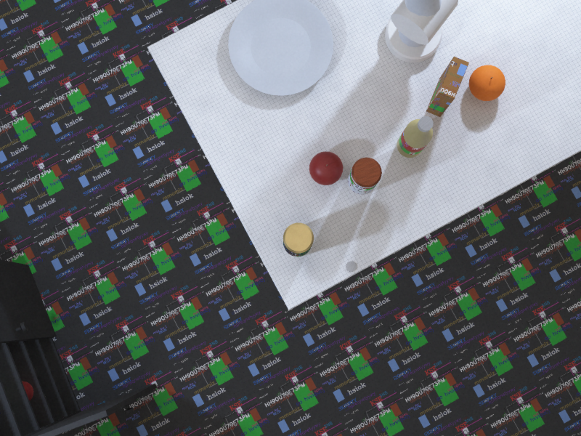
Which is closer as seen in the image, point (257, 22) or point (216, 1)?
point (257, 22)

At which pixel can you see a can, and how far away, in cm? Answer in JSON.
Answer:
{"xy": [298, 239], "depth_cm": 185.8}

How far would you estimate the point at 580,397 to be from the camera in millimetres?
2780

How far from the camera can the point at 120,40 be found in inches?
114.14

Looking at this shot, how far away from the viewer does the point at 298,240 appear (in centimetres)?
185.8

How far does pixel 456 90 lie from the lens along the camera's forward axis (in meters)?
1.84

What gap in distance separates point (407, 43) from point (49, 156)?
54.72 inches

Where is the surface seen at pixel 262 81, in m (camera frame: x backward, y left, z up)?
(-2.008, 0.065, 0.318)

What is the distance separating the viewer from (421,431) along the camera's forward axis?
2.76 m

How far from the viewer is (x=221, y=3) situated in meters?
2.92

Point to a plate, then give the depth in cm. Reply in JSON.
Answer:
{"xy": [280, 46], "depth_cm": 202.7}

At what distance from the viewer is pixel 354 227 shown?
1985 mm

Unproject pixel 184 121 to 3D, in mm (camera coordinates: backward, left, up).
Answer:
(-2870, 353, 319)

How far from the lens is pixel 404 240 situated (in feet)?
6.50

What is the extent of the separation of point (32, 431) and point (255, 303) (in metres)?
0.82

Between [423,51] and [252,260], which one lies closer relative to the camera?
[423,51]

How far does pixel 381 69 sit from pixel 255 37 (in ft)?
1.00

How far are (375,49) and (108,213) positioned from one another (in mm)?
1192
